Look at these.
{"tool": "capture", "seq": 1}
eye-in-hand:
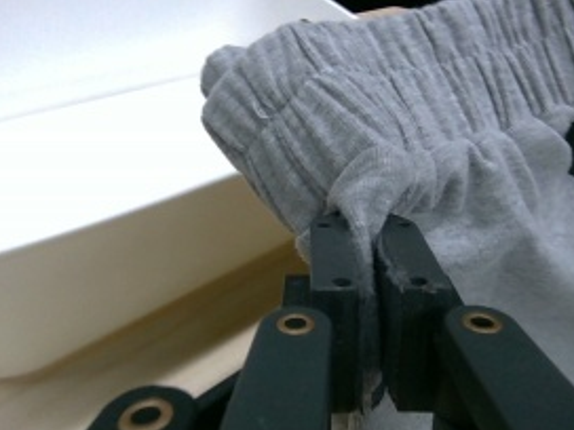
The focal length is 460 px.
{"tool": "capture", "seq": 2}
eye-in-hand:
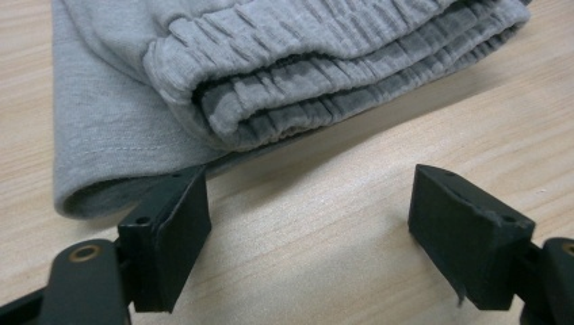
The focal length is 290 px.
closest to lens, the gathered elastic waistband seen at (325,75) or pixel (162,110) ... the gathered elastic waistband seen at (325,75)
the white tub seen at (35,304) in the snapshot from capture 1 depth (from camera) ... 170 millimetres
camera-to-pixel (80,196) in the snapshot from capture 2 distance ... 101 millimetres
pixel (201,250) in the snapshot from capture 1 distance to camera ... 216 millimetres
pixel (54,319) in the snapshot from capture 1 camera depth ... 184 millimetres
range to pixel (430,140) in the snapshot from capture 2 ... 125 millimetres
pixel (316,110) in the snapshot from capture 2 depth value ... 102 millimetres
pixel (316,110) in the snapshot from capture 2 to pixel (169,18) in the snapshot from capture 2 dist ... 63 millimetres
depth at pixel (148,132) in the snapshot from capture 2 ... 111 millimetres
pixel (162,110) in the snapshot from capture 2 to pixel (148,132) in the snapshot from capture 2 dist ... 12 millimetres
